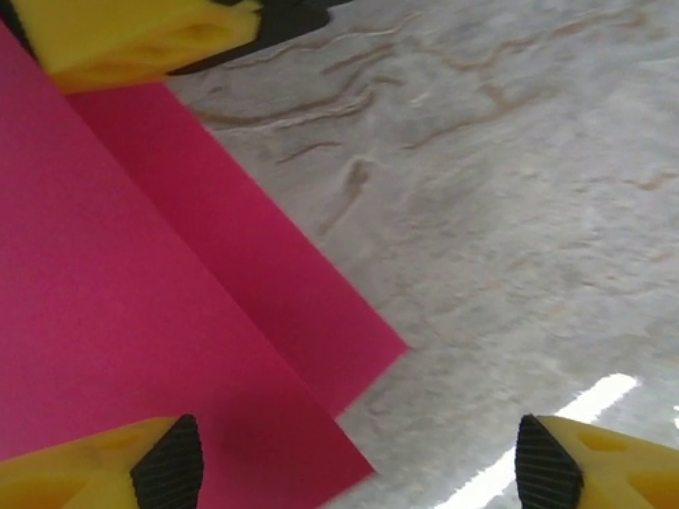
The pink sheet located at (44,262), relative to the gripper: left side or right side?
To grasp the pink sheet located at (44,262), the jaws have to slide left.
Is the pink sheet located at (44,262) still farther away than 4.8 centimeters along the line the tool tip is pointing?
No.
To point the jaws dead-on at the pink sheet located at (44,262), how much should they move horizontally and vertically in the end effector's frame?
The in-plane displacement from the gripper axis to the pink sheet located at (44,262) amounts to 6.1 centimeters to the left and 2.3 centimeters up.
